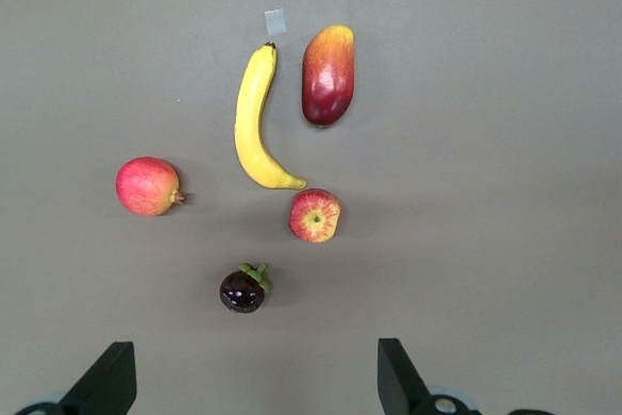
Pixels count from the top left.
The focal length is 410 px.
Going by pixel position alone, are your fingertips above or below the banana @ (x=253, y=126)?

below

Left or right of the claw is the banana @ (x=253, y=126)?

left

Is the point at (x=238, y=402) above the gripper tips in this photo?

no

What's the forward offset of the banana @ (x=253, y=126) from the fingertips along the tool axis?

approximately 362 millimetres

